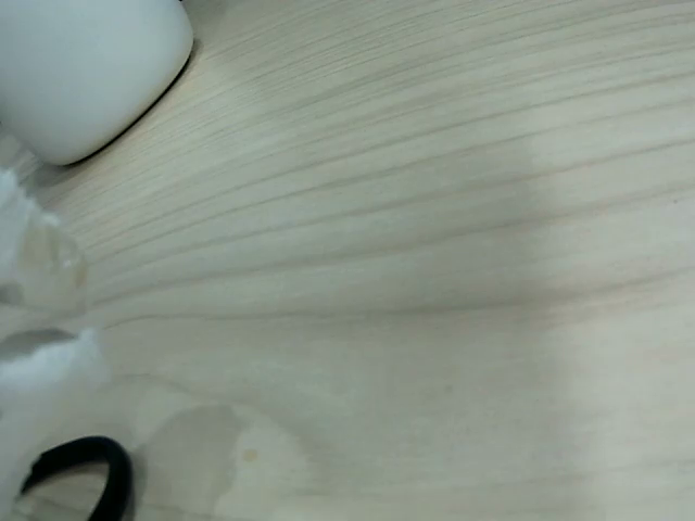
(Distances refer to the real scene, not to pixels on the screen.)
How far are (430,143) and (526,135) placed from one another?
0.02m

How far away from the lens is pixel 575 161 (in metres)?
0.09

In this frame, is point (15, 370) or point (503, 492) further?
point (15, 370)

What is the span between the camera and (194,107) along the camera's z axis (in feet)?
0.57

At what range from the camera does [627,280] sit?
0.234 ft

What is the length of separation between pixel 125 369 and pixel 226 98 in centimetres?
8.8

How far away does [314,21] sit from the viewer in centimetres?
17.5

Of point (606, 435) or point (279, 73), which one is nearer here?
point (606, 435)

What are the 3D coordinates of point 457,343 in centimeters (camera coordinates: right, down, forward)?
(1.0, 0.8, 7.8)

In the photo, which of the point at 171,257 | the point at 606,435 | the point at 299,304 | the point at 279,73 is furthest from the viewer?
the point at 279,73

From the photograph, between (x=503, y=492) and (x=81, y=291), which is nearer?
(x=503, y=492)

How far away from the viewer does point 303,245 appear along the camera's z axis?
0.345ft

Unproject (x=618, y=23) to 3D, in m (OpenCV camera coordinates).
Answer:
(0.045, -0.048, 0.105)

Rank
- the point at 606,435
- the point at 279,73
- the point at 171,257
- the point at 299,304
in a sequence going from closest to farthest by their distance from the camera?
1. the point at 606,435
2. the point at 299,304
3. the point at 171,257
4. the point at 279,73

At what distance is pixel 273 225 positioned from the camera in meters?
0.11

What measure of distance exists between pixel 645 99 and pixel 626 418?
53 mm

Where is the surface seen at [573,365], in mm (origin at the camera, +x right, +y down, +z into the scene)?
(22, 10, 68)

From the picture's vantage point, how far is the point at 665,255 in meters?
0.07

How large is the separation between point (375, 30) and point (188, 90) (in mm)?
71

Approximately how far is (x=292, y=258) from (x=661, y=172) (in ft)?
0.19

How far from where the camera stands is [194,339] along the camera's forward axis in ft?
0.34

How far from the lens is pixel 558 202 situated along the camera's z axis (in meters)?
0.09

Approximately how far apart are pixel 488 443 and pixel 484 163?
0.153 feet
